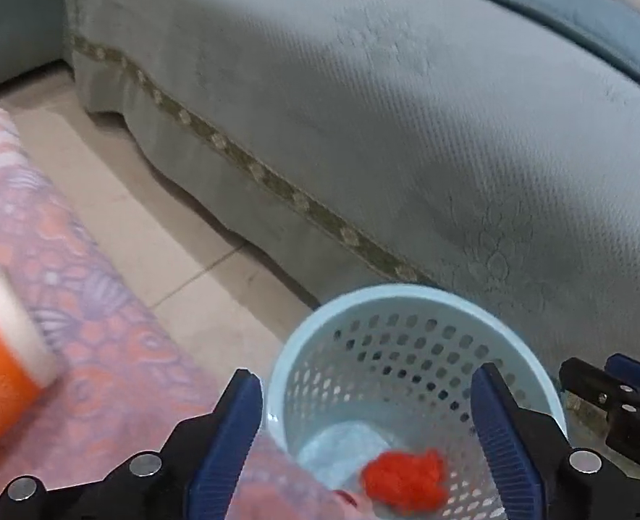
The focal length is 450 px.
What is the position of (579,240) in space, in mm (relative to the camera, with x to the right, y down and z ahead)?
(227, -18, 345)

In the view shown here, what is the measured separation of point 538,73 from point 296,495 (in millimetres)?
489

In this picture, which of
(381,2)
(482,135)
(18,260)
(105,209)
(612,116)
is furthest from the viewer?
(105,209)

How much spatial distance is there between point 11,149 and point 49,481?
0.225 metres

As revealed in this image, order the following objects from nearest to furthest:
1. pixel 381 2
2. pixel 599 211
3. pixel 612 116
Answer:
pixel 599 211 < pixel 612 116 < pixel 381 2

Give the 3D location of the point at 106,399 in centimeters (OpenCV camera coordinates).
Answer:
(-8.9, 5.6, 16.3)

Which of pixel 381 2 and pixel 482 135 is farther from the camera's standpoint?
pixel 381 2

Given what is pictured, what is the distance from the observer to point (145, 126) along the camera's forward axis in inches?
29.67

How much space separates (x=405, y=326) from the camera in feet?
1.471

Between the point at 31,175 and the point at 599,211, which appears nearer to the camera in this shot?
the point at 31,175

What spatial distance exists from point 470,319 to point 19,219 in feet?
1.286

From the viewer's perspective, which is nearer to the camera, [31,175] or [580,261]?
[31,175]

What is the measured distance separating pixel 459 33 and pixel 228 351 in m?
0.531

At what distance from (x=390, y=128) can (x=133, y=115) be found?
0.574 metres

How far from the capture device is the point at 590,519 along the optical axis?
0.054m

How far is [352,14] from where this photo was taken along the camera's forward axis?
462 millimetres

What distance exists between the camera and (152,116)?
715 millimetres

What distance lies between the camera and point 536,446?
0.256 ft

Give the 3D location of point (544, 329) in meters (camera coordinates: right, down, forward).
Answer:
(0.232, 0.072, 0.418)

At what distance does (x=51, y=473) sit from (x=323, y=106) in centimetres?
42.0

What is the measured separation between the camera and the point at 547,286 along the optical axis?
0.391m

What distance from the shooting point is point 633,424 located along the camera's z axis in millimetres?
141

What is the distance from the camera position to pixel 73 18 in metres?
0.777
